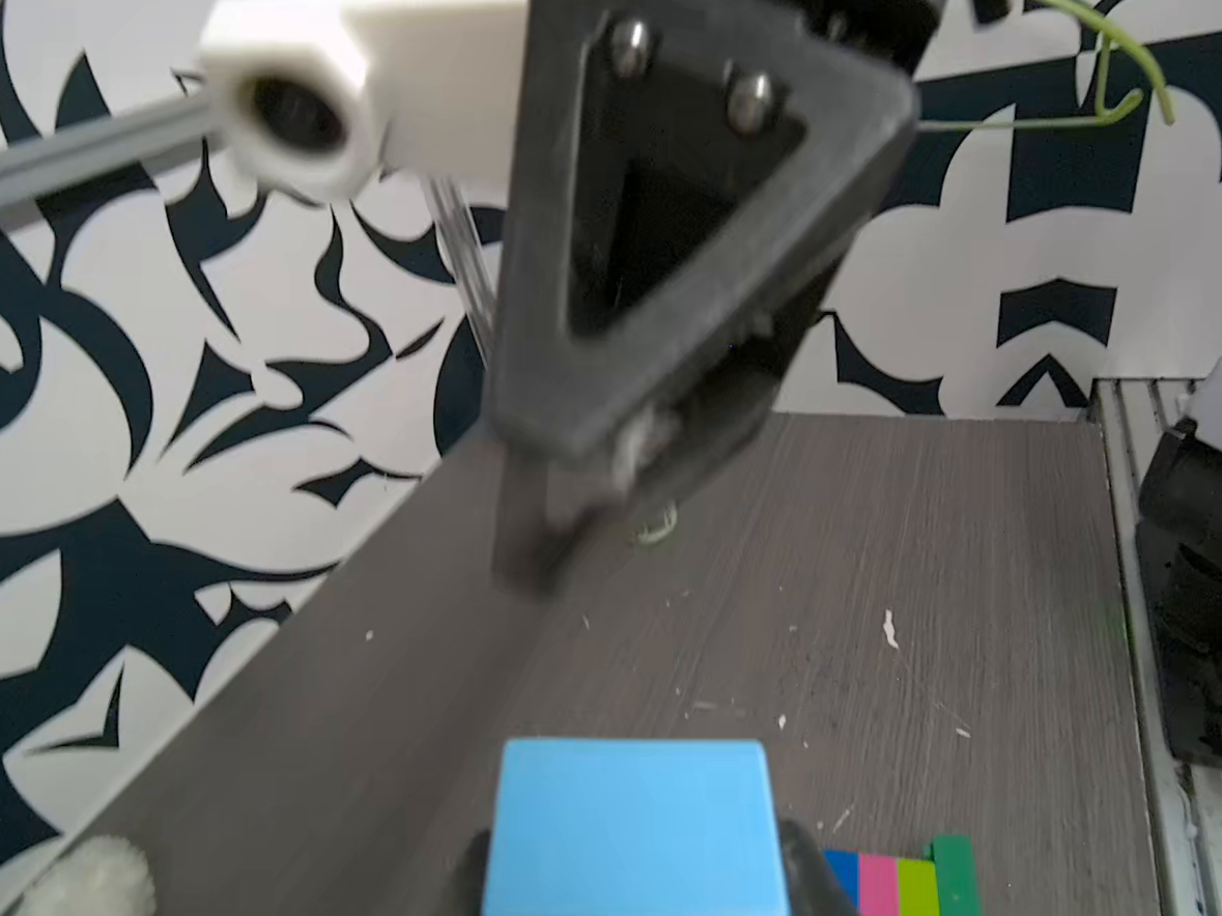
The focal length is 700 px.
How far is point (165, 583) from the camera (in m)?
0.637
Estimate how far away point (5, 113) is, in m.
0.516
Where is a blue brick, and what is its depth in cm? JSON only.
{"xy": [637, 914], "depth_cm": 6.9}
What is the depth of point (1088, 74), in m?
0.590
